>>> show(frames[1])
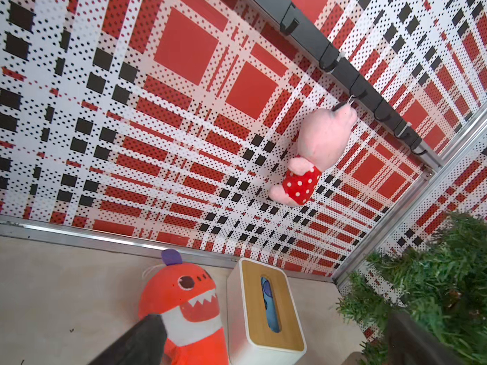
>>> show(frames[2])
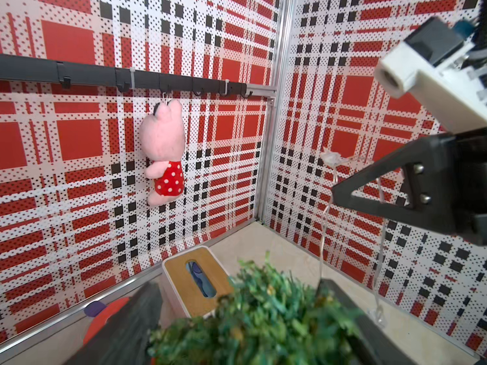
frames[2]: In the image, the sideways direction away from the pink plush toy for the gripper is right.
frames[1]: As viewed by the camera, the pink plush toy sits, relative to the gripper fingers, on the right.
